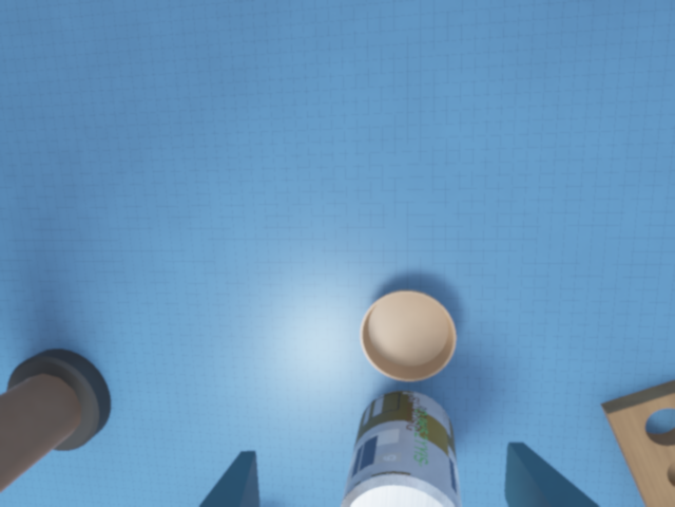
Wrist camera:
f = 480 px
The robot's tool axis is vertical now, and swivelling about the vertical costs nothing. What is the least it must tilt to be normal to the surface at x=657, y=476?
Roughly 0 degrees.
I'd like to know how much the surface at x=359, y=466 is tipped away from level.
Roughly 89 degrees.
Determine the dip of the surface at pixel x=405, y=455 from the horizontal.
Roughly 90 degrees.
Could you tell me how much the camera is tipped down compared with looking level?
Roughly 75 degrees.
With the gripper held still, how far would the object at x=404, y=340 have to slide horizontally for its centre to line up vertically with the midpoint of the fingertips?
Roughly 2.2 inches.
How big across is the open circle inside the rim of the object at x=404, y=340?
Roughly 2.6 inches.
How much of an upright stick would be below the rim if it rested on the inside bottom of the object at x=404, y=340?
Roughly 0.6 inches.
